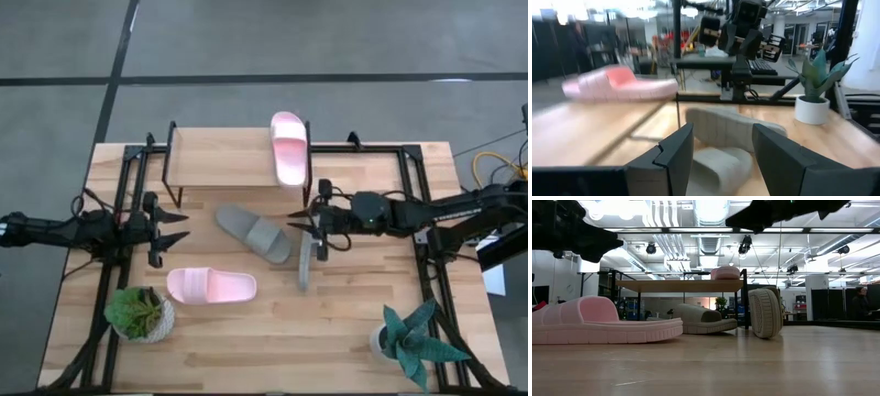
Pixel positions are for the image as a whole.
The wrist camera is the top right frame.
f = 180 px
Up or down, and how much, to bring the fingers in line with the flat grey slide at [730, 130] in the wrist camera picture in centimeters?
16.7 down
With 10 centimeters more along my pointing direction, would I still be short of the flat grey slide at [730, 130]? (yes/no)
yes
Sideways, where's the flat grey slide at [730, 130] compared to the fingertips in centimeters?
4.6 to the right
